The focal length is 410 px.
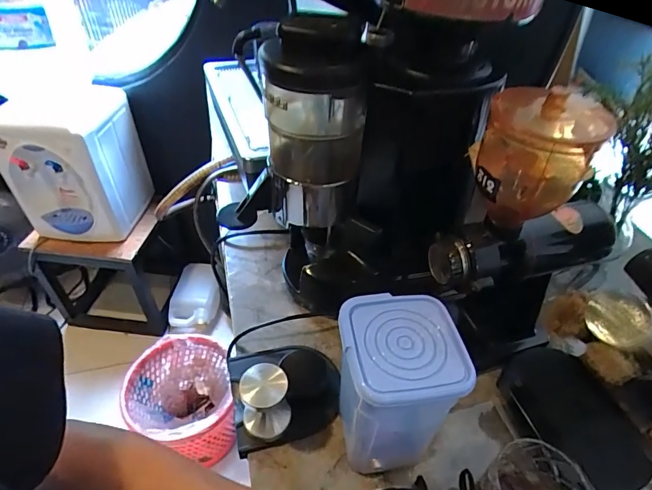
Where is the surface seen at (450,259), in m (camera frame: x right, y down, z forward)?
(0.137, 0.016, 0.447)

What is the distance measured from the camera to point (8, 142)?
3.656 feet

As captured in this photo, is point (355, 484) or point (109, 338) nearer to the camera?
point (355, 484)

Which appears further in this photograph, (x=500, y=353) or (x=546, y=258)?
(x=500, y=353)

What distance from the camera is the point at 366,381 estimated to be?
34.0cm

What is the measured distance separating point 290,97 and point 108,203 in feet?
3.427

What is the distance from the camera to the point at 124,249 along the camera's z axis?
1.386m

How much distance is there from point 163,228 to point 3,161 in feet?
1.976

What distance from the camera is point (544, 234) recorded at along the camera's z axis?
0.491 m

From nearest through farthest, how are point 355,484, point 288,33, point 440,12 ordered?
point 440,12
point 288,33
point 355,484

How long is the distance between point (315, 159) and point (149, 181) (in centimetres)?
117.7

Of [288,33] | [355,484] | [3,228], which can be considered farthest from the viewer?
[3,228]

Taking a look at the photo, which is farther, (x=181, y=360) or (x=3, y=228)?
(x=3, y=228)

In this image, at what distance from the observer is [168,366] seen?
131.0 cm

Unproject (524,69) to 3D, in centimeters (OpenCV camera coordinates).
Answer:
(23.9, -21.2, 49.2)

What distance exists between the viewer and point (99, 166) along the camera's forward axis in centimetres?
118.8

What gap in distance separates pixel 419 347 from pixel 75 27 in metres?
1.181

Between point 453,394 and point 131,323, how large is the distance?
162.8 centimetres

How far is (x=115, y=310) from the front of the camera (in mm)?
1705

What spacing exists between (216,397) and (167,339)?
0.911ft

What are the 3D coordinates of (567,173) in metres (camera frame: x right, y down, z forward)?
(0.215, -0.064, 0.363)

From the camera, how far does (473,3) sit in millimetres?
348

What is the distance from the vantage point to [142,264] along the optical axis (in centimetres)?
184.9
